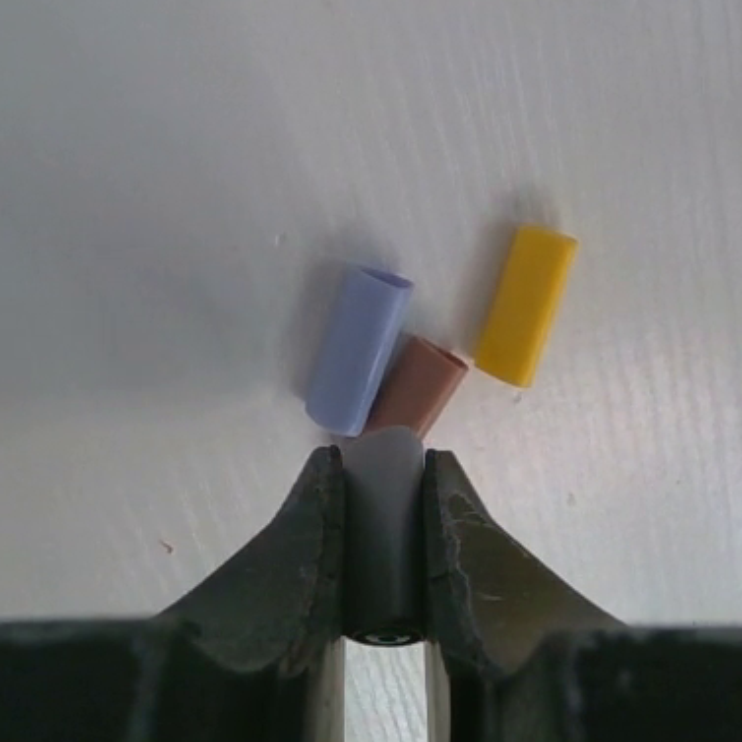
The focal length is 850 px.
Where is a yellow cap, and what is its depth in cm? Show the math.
Location: (542, 250)
Edge pixels: (500, 378), (549, 231)
Size in the image = √((549 − 500)² + (378 − 231)²) = 155 px
Actual size ≈ 3.0 cm
Distance = focal length × actual size ÷ size in the image = 850 × 3.0 ÷ 155 = 16.5 cm
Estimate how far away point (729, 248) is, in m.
0.186
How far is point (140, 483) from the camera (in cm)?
15.6
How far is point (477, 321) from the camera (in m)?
0.169
